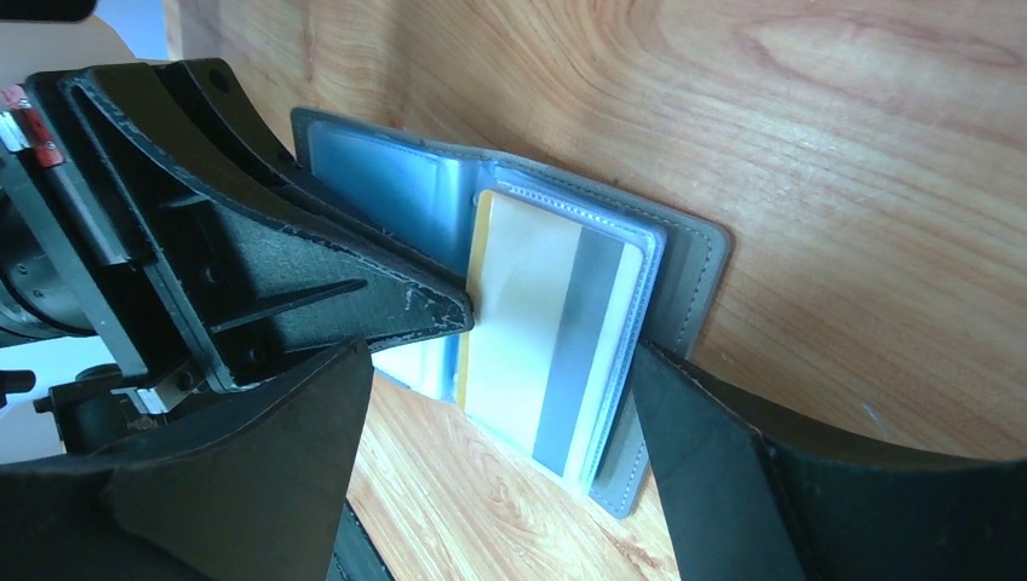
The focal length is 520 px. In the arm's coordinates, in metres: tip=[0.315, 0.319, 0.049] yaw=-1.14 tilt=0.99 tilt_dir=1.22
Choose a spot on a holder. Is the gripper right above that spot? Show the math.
Holder: at (503, 363)
Spot straight below the gripper: (531, 336)
Gap right in the image ≈ -0.013 m
Gap up in the image ≈ -0.013 m
Image right, in the arm's axes = (cos(yaw), sin(yaw)) = (cos(-1.14), sin(-1.14)) = (0.418, -0.909)
Image up, in the arm's axes = (-sin(yaw), cos(yaw)) = (0.909, 0.418)
Move = gap right × image right + gap up × image up = -0.013 × (0.418, -0.909) + (-0.013) × (0.909, 0.418) = (-0.017, 0.006) m
Target = tip + move = (0.315, 0.319) + (-0.017, 0.006) = (0.298, 0.325) m
Distance to move = √((-0.017)² + 0.006²) = 0.018 m
Lined up (within 0.02 m)? 0.018 < 0.02, so yes
